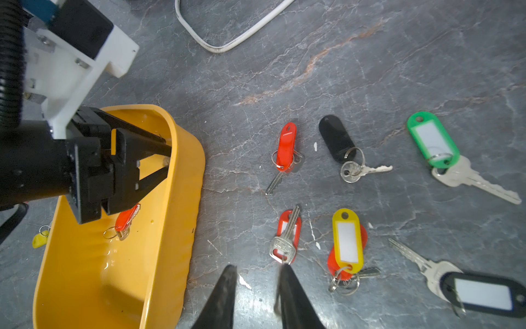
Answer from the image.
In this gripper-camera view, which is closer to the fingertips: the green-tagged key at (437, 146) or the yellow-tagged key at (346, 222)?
the yellow-tagged key
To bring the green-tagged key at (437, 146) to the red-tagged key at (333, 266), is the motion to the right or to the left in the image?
left
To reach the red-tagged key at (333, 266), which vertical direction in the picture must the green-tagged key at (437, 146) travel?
down
